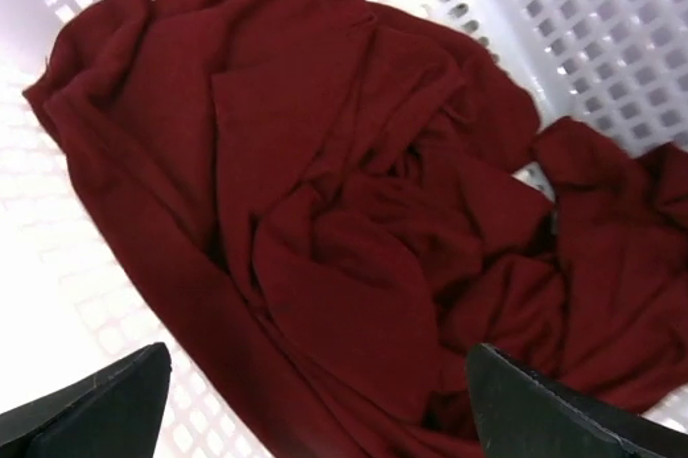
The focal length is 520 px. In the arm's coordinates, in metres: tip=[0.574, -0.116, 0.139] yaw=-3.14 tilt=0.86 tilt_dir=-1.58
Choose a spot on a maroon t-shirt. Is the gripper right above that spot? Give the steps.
Maroon t-shirt: at (338, 259)
Spot straight below the gripper: (317, 337)
Error right in the image ≈ 0.009 m
Error up in the image ≈ 0.031 m
Image right, in the arm's axes = (cos(yaw), sin(yaw)) = (cos(-3.14), sin(-3.14)) = (-1.000, -0.002)
Image up, in the arm's axes = (-sin(yaw), cos(yaw)) = (0.002, -1.000)
Move = error right × image right + error up × image up = 0.009 × (-1.000, -0.002) + 0.031 × (0.002, -1.000) = (-0.009, -0.031) m
New position = tip + move = (0.574, -0.116) + (-0.009, -0.031) = (0.565, -0.147) m
Distance to move = √((-0.009)² + (-0.031)²) = 0.032 m
Lined up (within 0.02 m)? 0.032 ≥ 0.02, so no
